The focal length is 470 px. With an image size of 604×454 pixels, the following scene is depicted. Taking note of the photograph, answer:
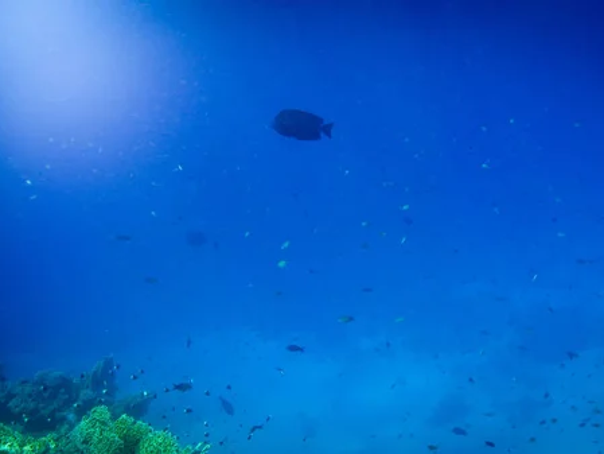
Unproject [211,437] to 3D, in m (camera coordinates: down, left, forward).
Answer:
(10.01, 4.25, 22.59)

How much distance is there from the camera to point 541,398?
82.0ft

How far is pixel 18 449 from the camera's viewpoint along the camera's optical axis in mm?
6366

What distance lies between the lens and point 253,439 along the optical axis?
2241 centimetres

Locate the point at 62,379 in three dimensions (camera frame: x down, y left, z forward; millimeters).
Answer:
(4629, 7261, 14694)

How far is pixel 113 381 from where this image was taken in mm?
19113

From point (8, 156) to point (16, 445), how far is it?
62.7m

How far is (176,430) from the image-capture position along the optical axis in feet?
73.6

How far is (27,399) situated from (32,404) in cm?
36

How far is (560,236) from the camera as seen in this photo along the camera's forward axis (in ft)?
126

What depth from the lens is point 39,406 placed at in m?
12.4

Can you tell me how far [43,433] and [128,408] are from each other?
343 centimetres

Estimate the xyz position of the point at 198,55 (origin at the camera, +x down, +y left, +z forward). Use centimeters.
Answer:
(-1181, 706, 3268)

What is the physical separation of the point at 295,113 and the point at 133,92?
36.8m

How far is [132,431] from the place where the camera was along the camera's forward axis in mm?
6466

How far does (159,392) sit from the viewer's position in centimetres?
2876
